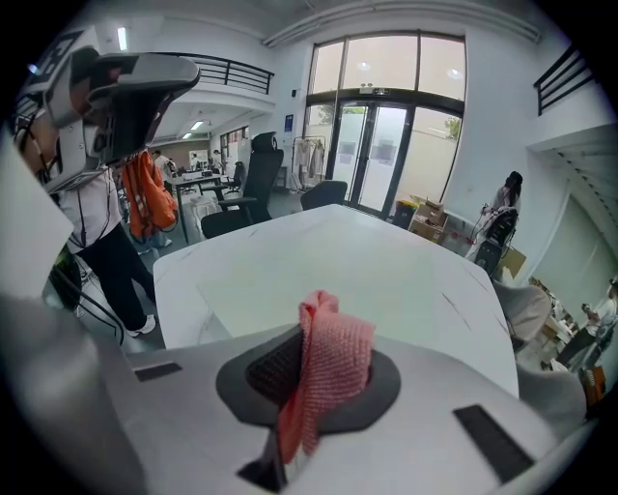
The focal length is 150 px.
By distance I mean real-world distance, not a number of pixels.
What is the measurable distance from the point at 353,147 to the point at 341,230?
11.264ft

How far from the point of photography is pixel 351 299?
23.0cm

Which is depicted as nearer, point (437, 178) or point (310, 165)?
point (437, 178)

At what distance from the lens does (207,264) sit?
0.253 meters

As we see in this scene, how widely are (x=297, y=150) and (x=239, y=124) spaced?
137.82 inches

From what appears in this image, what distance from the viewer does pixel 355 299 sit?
9.07 inches

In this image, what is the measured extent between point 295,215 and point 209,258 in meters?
0.324

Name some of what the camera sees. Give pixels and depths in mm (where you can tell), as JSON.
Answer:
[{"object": "mat", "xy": [318, 275], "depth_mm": 269}, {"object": "cloth", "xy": [326, 363]}]

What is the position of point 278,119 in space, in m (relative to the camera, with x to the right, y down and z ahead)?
(-0.930, -3.739, 3.222)

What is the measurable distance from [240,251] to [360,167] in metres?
3.496

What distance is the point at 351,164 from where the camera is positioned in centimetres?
305.2

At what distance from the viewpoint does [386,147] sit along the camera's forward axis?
243.2 cm

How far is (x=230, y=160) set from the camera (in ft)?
16.044

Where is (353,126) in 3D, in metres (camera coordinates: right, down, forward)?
(0.943, -2.820, 2.602)

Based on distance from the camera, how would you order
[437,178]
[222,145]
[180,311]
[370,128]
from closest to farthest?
1. [180,311]
2. [437,178]
3. [370,128]
4. [222,145]

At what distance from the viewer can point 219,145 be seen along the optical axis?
5.029m

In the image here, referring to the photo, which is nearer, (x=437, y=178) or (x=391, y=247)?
(x=391, y=247)

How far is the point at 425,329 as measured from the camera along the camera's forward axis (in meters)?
0.184
